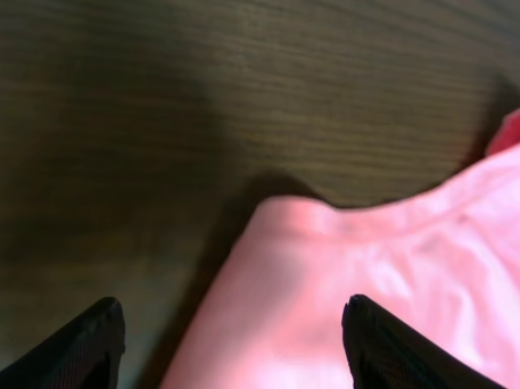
How far from the tips of my gripper is the pink cloth at x=468, y=256?
0.173 metres
